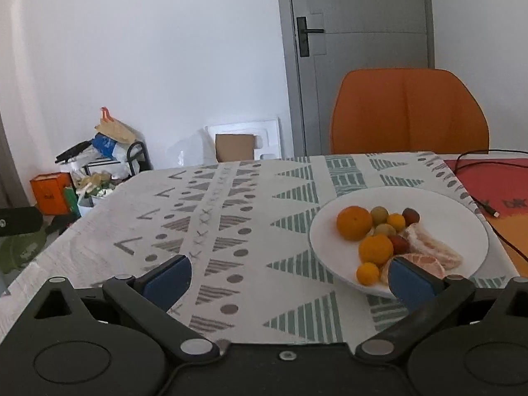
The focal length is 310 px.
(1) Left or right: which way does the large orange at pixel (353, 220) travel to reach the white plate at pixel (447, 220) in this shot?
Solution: right
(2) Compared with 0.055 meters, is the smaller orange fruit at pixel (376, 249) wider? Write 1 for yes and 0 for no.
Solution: 0
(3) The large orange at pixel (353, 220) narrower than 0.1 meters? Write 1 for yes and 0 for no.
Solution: 1
